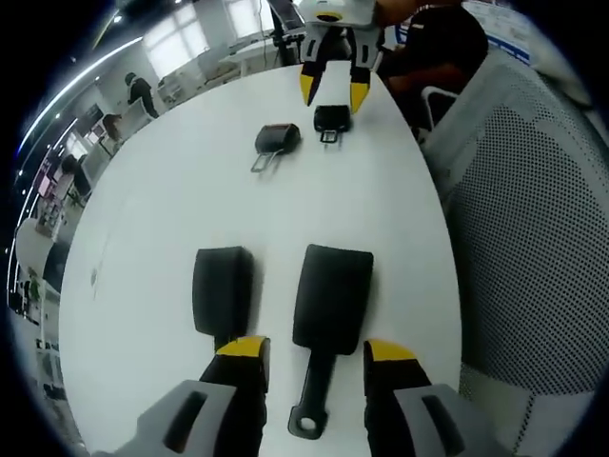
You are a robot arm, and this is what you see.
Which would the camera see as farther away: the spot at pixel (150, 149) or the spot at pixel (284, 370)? the spot at pixel (150, 149)
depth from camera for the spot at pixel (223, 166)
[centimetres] 24.2 cm
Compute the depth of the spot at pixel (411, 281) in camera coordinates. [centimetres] 15.1 cm
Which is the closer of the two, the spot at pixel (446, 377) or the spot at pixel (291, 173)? the spot at pixel (446, 377)
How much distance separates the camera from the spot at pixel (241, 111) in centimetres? 31.3 cm
